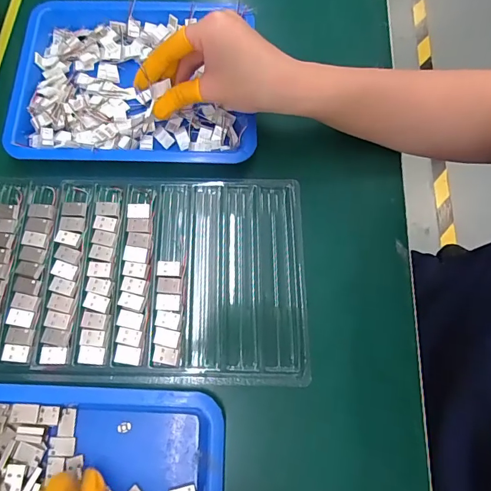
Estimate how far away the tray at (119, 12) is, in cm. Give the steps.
Edges: (5, 118), (256, 123)
Physical size ≈ 23.2 cm
Apparent size = √((256 - 5)² + (123 - 118)²) = 251 px
Focal length ≈ 400 px
Depth = focal length × physical size / apparent size = 400 × 23.2 / 251 = 37.0 cm
